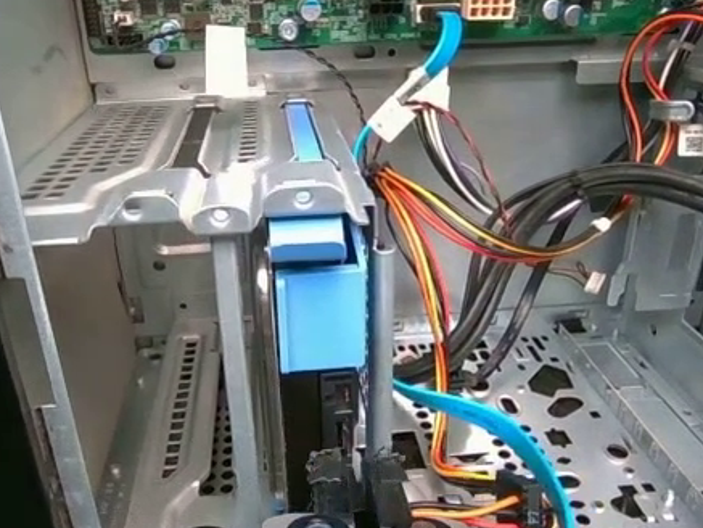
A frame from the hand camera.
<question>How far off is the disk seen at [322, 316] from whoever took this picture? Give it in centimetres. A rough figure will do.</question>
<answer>15 cm</answer>
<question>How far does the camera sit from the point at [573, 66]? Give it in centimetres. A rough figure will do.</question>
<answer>29 cm</answer>
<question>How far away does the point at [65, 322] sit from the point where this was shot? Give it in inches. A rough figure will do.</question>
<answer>8 in</answer>
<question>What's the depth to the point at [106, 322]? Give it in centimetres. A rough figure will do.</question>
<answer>26 cm</answer>
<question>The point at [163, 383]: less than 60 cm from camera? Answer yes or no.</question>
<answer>yes</answer>
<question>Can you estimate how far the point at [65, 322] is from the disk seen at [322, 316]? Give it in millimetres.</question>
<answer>108 mm</answer>
